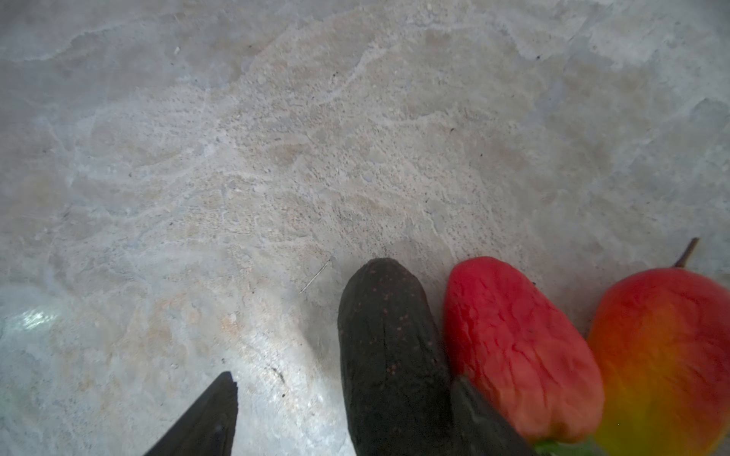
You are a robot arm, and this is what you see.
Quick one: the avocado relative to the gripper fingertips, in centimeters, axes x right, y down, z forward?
[1.3, -1.2, 0.1]

